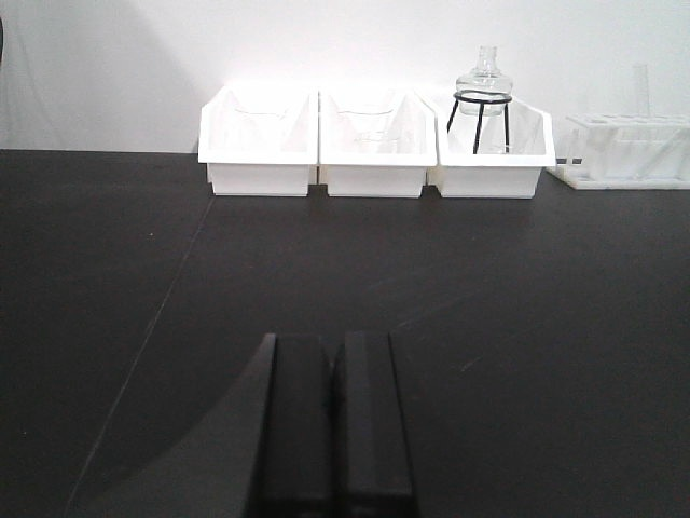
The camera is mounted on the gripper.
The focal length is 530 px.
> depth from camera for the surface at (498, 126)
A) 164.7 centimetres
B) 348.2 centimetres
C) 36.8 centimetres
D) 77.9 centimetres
D) 77.9 centimetres
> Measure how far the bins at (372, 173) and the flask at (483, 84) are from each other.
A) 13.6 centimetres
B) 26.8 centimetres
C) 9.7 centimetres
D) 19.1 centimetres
D) 19.1 centimetres
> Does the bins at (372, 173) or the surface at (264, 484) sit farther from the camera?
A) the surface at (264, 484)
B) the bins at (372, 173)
B) the bins at (372, 173)
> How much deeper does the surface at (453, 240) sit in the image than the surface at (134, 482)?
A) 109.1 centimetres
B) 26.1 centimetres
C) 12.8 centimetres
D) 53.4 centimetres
D) 53.4 centimetres
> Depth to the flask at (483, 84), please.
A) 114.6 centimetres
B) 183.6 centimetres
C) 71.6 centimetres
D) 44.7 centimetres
C) 71.6 centimetres
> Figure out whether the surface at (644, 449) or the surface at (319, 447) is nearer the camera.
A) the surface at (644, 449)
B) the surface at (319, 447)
B) the surface at (319, 447)
